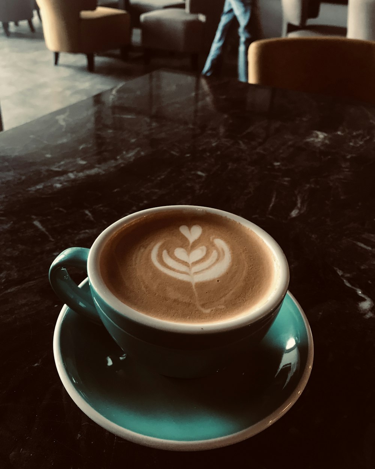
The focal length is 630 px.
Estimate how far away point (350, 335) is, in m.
0.377
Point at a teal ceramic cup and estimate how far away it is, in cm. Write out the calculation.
Pixel: (163, 333)
Edge pixels: (51, 284), (266, 331)
Span in the image = √((266 - 51)² + (331 - 284)²) = 220 px
Physical span ≈ 11.4 cm
Depth = focal length × physical span / span in the image = 630 × 11.4 / 220 = 32.6 cm
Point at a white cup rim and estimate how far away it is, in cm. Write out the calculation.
Pixel: (185, 326)
Edge pixels: (87, 271), (287, 288)
Span in the image = √((287 - 87)² + (288 - 271)²) = 201 px
Physical span ≈ 10.5 cm
Depth = focal length × physical span / span in the image = 630 × 10.5 / 201 = 32.9 cm
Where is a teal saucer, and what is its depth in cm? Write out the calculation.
Pixel: (185, 399)
Edge pixels: (65, 386), (305, 386)
Span in the image = 305 - 65 = 240 px
Physical span ≈ 12.7 cm
Depth = focal length × physical span / span in the image = 630 × 12.7 / 240 = 33.3 cm
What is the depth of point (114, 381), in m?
0.339
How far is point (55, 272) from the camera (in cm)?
35.4
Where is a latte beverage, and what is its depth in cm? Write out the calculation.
Pixel: (188, 266)
Edge pixels: (99, 259), (275, 274)
Span in the image = √((275 - 99)² + (274 - 259)²) = 177 px
Physical span ≈ 10.1 cm
Depth = focal length × physical span / span in the image = 630 × 10.1 / 177 = 35.9 cm
